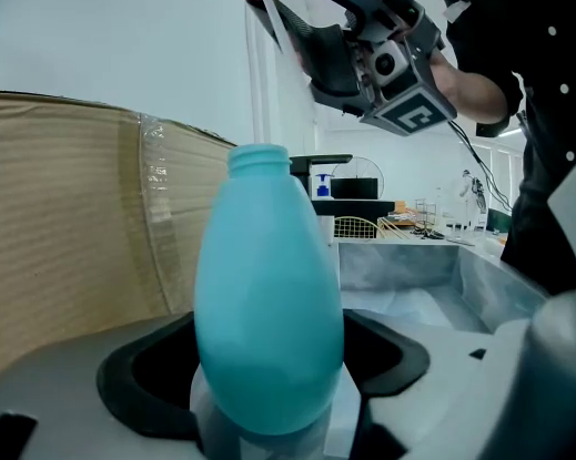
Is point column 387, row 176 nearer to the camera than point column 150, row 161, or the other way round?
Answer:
Point column 150, row 161
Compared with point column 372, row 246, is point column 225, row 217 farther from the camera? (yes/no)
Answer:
No
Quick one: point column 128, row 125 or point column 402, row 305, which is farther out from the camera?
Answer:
Point column 402, row 305
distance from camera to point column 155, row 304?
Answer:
About 12.1 cm
